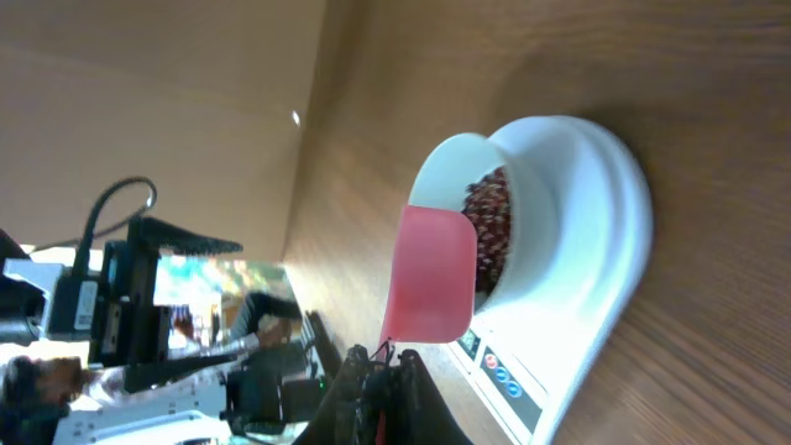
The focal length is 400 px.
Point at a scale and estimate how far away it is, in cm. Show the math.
Pixel: (525, 351)
Edge pixels: (509, 124), (578, 387)
Apparent size = sqrt((578 - 509)^2 + (387 - 124)^2) = 272 px
True size ≈ 17.9 cm
Distance = focal length * true size / apparent size = 400 * 17.9 / 272 = 26.3 cm
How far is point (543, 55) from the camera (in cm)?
31.6
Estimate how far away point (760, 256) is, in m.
0.18
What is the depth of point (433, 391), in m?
0.07
